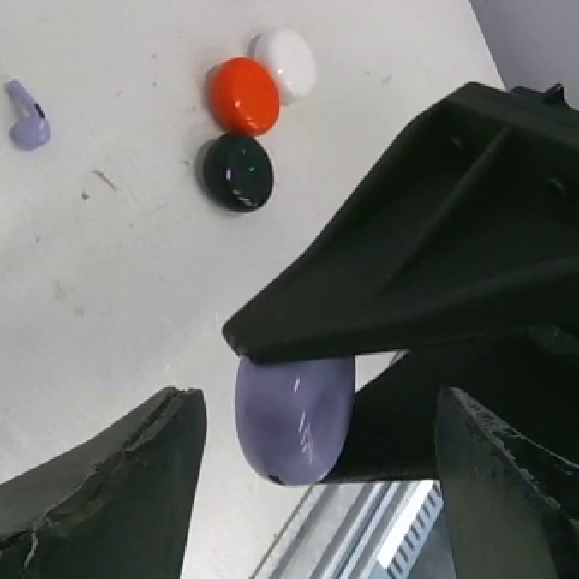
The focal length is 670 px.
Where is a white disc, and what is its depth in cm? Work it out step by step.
Location: (285, 62)
Opposite edges: (267, 31), (310, 93)
Size in pixels = √((310 − 267)² + (93 − 31)²) = 75 px
Physical size ≈ 4.8 cm
Depth = focal length × physical size ÷ size in pixels = 670 × 4.8 ÷ 75 = 42.9 cm
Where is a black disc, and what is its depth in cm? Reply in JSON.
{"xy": [237, 172], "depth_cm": 40.1}
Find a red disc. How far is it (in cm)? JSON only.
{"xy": [244, 95], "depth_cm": 41.1}
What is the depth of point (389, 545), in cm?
50.5
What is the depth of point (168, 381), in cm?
37.4
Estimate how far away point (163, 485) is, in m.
0.11
